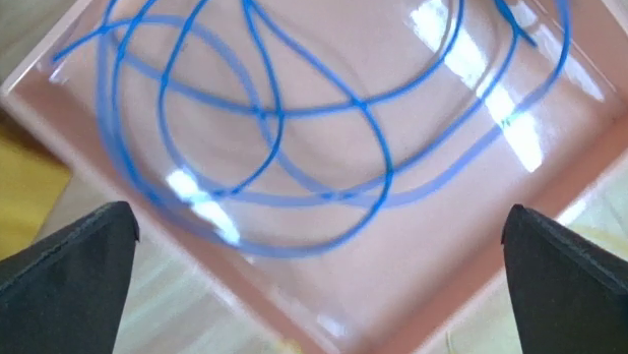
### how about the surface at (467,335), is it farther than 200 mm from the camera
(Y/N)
Y

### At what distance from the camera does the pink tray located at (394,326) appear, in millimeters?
approximately 286 mm

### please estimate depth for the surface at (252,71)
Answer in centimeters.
approximately 26.6 cm

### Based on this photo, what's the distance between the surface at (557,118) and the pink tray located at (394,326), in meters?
approximately 0.111 m

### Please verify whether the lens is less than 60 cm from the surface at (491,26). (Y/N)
Y

